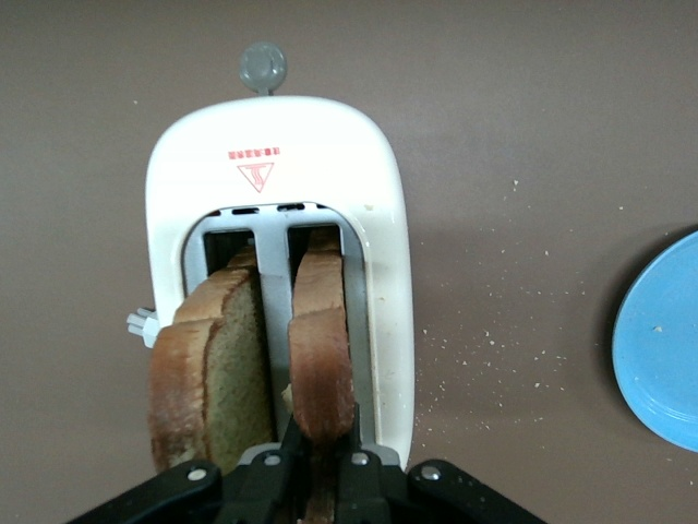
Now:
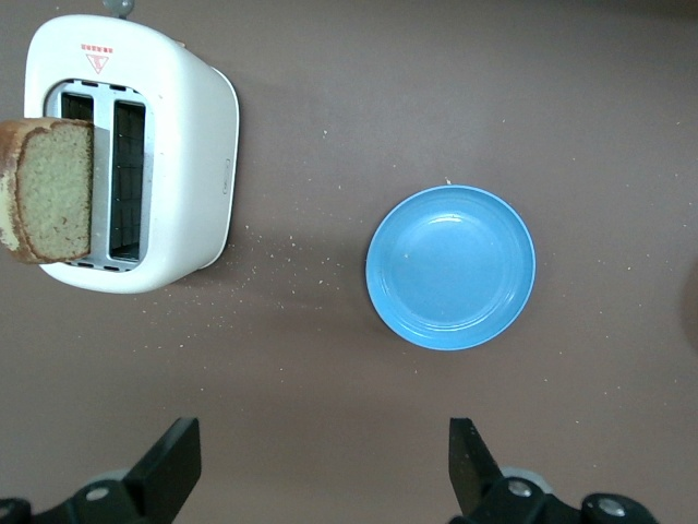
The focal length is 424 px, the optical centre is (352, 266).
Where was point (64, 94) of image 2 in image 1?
[208, 234]
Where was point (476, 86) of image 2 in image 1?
out of view
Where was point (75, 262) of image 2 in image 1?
hidden
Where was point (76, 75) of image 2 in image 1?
[226, 203]
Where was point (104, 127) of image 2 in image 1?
[275, 272]
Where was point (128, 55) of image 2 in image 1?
[304, 151]
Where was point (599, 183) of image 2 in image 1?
out of view
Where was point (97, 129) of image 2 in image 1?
[265, 278]
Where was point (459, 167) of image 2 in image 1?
out of view
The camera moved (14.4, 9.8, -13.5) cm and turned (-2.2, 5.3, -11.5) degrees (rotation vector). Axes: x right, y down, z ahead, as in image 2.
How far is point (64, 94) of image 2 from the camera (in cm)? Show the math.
In image 1: (208, 234)
Lens distortion: small
With the camera's turn undone = (208, 234) rotated by (2.2, -5.3, 11.5) degrees = (174, 183)
Disparity in x = 174 - 64 = 110 px
Pixels from centre = 174 - 352 = -178 px
Depth = (focal length * move right - pixels from centre * move ahead) / disparity = (424 * 14.4 - (-178) * (-13.5)) / 110 = (6105.6 - 2403) / 110 = 3702.6 / 110 = 33.7 cm
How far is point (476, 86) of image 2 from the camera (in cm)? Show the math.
In image 1: out of view, so can't triangulate
Depth ~ 47.8 cm
